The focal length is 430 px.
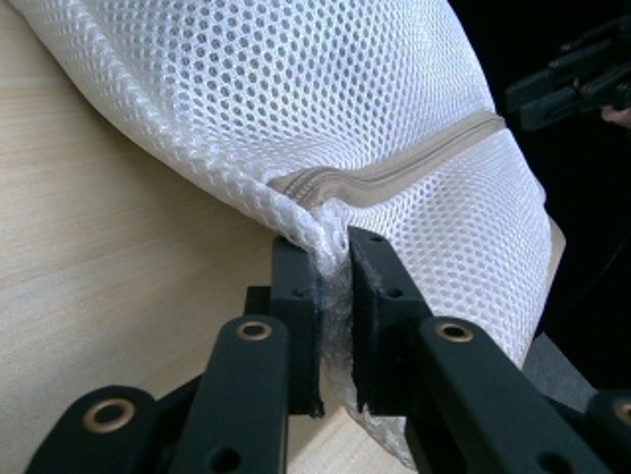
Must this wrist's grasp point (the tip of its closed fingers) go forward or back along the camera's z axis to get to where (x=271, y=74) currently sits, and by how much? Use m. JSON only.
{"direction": "forward", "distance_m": 0.034}

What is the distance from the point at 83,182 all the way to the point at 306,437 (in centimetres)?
12.0

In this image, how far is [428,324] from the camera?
74 millimetres

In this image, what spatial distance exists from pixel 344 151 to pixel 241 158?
5.5cm

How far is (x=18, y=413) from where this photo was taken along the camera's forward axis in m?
0.103

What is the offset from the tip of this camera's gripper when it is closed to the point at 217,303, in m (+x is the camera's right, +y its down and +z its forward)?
(-0.039, 0.017, 0.042)

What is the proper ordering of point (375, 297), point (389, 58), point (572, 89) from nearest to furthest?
point (375, 297), point (389, 58), point (572, 89)

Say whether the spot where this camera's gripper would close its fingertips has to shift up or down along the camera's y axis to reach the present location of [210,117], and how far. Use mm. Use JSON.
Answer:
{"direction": "up", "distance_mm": 46}

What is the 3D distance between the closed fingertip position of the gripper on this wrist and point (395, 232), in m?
0.059

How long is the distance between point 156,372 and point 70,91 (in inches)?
4.79

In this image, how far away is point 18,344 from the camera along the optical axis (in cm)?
11.1

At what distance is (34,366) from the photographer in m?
0.111

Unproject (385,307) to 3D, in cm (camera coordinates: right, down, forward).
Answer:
(1.3, 1.3, 8.0)

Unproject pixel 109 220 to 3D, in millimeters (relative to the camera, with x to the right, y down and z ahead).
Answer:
(-74, -6, 149)

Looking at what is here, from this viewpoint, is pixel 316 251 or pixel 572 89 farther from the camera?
pixel 572 89

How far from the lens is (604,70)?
370mm

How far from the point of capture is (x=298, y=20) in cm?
15.3

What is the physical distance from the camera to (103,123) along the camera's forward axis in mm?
172

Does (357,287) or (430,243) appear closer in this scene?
(357,287)

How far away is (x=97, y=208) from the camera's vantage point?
0.149m

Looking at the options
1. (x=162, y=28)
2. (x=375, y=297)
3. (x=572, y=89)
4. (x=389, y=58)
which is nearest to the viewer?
(x=375, y=297)

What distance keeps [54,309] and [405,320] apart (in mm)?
103

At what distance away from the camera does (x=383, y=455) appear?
6.36 inches

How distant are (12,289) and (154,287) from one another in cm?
4.2

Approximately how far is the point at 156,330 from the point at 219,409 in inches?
3.60

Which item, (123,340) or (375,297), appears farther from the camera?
(123,340)

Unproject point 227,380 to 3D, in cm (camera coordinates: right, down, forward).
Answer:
(-1.2, 2.0, 6.0)
